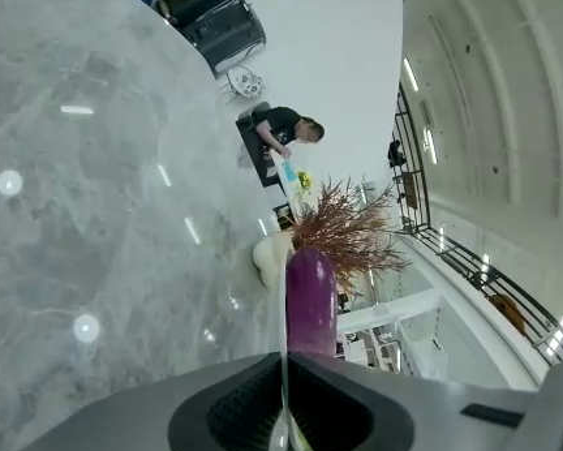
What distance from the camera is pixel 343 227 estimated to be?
0.313 meters

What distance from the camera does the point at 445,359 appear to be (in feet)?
5.159

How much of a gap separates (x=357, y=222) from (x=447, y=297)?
133.29 inches

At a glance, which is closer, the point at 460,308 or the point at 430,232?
the point at 460,308

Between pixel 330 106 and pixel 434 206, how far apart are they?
5509 millimetres

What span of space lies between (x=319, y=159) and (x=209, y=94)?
9.061 ft

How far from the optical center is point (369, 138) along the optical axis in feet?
9.491

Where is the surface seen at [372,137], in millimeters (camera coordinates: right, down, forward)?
(1395, -1407, 2883)

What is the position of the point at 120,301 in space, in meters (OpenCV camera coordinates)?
(-0.115, 0.050, 0.109)

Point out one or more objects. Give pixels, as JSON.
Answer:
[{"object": "plate", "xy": [284, 374]}, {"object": "eggplant", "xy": [312, 296]}]

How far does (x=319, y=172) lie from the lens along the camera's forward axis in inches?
120.89

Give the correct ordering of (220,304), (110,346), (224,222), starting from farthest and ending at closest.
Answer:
(224,222) > (220,304) > (110,346)

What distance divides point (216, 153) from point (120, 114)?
221 mm

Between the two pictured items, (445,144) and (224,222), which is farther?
(445,144)

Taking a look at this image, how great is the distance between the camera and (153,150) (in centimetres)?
20.1

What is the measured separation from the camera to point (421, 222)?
4.662 meters

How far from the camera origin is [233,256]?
0.993 ft

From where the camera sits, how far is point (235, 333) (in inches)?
8.87
